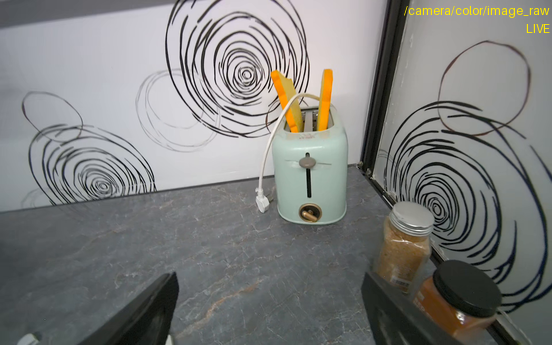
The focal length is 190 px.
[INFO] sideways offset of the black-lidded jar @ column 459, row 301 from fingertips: Right: 16.2 cm
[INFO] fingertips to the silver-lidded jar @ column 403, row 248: 21.2 cm
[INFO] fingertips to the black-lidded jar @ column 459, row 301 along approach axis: 4.1 cm
